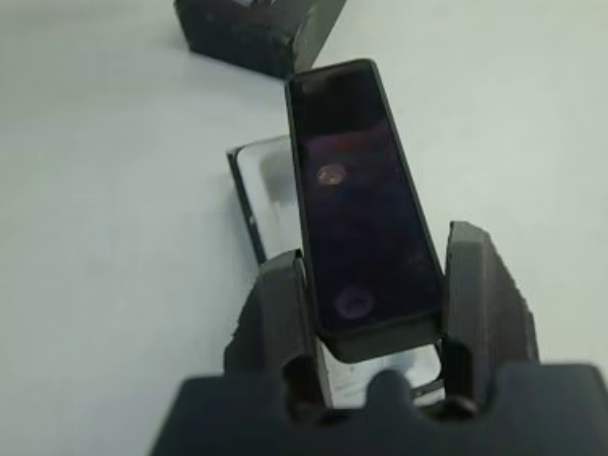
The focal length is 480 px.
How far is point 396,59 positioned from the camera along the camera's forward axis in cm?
23.2

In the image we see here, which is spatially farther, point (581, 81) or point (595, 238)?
point (581, 81)

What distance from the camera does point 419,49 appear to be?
0.235 meters

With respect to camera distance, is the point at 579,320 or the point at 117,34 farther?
the point at 117,34

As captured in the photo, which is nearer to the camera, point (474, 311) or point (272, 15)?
point (474, 311)

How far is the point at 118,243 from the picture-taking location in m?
0.197

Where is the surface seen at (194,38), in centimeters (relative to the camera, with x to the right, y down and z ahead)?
(-4.6, -8.3, 23.1)

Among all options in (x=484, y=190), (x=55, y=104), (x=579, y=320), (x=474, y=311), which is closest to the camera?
(x=474, y=311)

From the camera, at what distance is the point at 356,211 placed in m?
0.113

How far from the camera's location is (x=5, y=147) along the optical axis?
22.0 cm

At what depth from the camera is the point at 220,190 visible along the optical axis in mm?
205

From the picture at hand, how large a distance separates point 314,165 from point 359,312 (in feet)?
0.141

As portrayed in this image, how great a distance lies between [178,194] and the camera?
0.205 meters

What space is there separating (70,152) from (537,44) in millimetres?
221

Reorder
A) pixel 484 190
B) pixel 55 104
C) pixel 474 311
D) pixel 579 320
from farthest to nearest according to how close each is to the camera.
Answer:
1. pixel 55 104
2. pixel 484 190
3. pixel 579 320
4. pixel 474 311

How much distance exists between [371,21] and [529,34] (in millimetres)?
82

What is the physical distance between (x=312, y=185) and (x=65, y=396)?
0.382 ft

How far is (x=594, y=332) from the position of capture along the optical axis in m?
0.165

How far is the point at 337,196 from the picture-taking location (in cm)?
11.7

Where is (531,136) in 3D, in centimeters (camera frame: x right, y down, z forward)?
(10.3, -4.3, 20.9)

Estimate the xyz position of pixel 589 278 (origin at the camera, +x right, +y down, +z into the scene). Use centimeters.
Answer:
(11.4, 2.0, 17.5)

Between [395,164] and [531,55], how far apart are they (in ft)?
0.535

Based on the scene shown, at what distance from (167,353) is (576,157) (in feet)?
0.617
